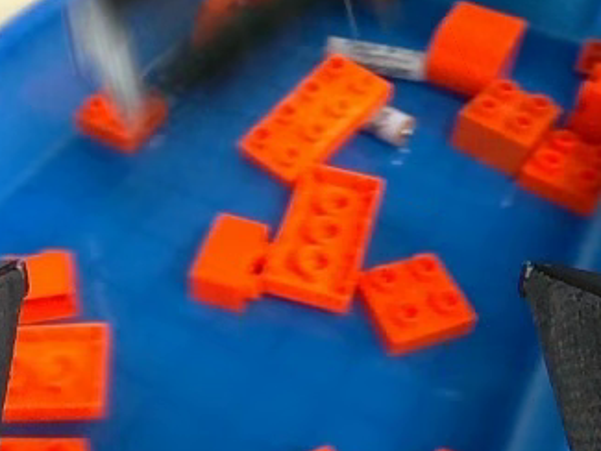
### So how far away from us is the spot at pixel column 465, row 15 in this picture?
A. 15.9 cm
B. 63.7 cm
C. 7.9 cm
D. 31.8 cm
D.

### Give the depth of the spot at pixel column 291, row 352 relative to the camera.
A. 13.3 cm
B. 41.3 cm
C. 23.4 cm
C.

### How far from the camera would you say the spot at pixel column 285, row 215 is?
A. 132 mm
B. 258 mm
B.

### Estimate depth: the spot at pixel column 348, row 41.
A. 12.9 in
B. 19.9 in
A.

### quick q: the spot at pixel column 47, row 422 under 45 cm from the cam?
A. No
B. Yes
B.

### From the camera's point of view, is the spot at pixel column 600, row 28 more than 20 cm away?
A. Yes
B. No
A.

